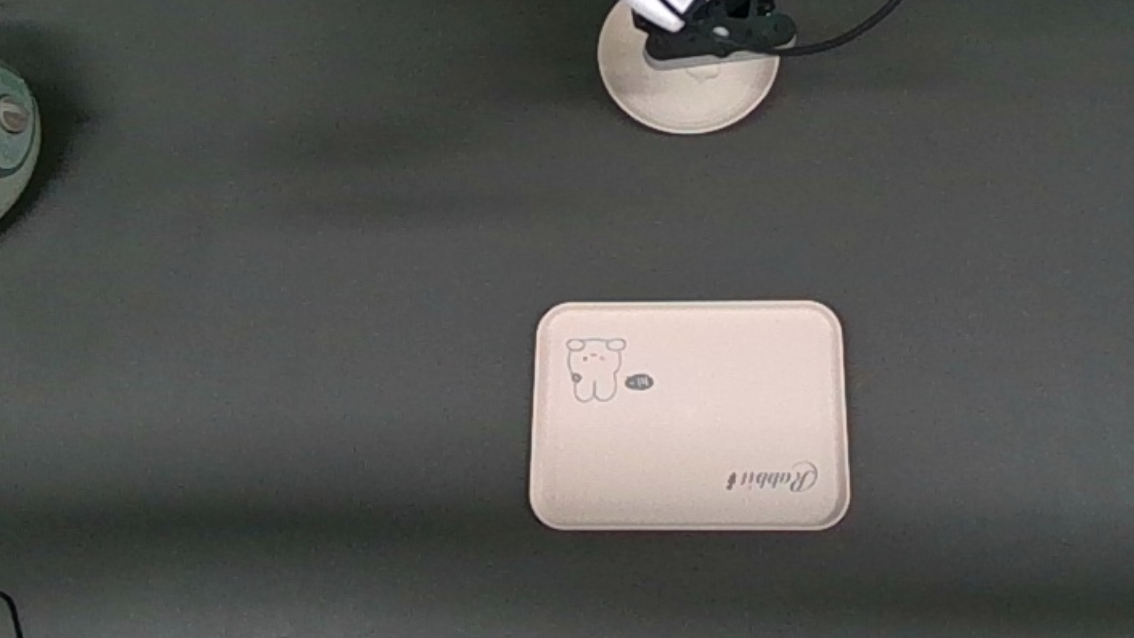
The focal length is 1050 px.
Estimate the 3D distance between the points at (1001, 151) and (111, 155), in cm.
96.5
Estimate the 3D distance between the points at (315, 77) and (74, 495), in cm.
48.5
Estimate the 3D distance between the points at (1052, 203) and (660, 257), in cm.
40.8
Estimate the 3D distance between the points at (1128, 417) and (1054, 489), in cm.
10.2
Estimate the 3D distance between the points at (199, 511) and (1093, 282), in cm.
90.6
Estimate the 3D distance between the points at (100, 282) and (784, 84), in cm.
75.6
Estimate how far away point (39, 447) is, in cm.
104.3
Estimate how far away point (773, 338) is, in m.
1.048
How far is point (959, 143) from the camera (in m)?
1.117
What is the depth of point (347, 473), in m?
1.019
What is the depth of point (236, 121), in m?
1.161
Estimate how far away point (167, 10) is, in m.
1.214
